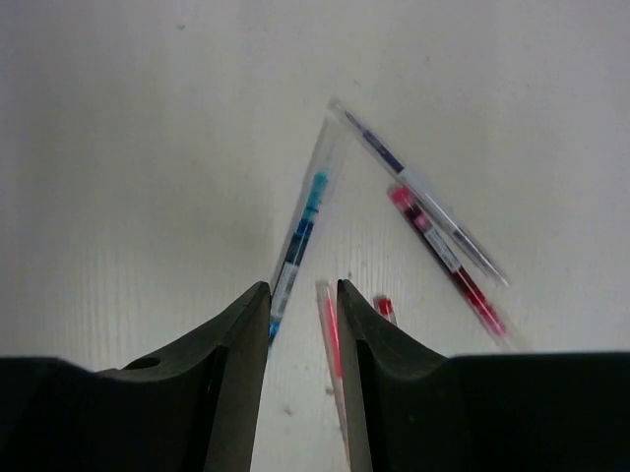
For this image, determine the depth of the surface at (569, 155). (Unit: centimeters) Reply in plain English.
The surface at (569, 155) sits 24.7 cm from the camera.
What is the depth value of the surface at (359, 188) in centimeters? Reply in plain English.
The depth of the surface at (359, 188) is 22.5 cm.
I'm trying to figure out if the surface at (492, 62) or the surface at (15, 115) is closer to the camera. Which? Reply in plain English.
Looking at the surface at (492, 62) and the surface at (15, 115), what sits nearer the lens is the surface at (15, 115).
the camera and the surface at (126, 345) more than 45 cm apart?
nope
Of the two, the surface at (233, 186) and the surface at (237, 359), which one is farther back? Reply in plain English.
Comparing the surface at (233, 186) with the surface at (237, 359), the object at greater depth is the surface at (233, 186).
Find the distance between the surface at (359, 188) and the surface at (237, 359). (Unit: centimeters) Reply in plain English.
Straight-line distance, the surface at (359, 188) to the surface at (237, 359): 15.4 cm.
